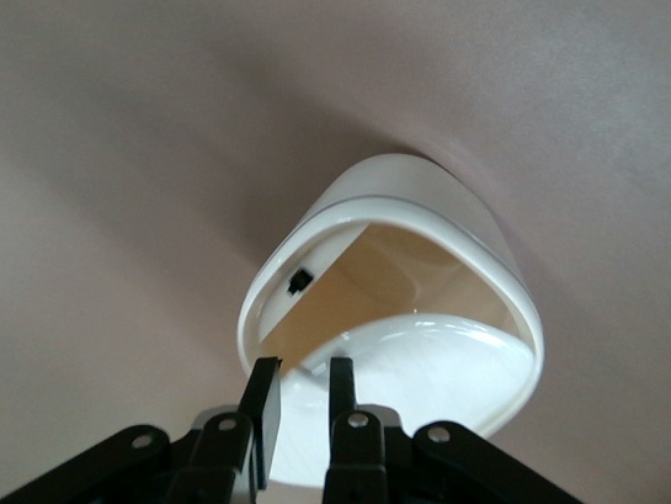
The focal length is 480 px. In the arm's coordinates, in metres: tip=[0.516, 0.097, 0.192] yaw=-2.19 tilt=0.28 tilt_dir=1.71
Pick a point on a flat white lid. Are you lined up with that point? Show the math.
Flat white lid: pixel (430, 375)
Going straight down, the gripper lands at: (379, 198)
Gap right in the picture: about 0.040 m
Gap up in the picture: about -0.040 m
Picture right, in the arm's axes = (cos(yaw), sin(yaw)) = (cos(-2.19), sin(-2.19)) = (-0.580, -0.814)
Picture up, in the arm's axes = (-sin(yaw), cos(yaw)) = (0.814, -0.580)
Move = gap right * picture right + gap up * picture up = 0.040 * (-0.580, -0.814) + (-0.040) * (0.814, -0.580) = (-0.056, -0.009) m
New position = tip + move = (0.516, 0.097) + (-0.056, -0.009) = (0.460, 0.088) m
Length of the move = sqrt((-0.056)^2 + (-0.009)^2) = 0.057 m
Lined up (within 0.02 m)? 0.057 >= 0.02, so no
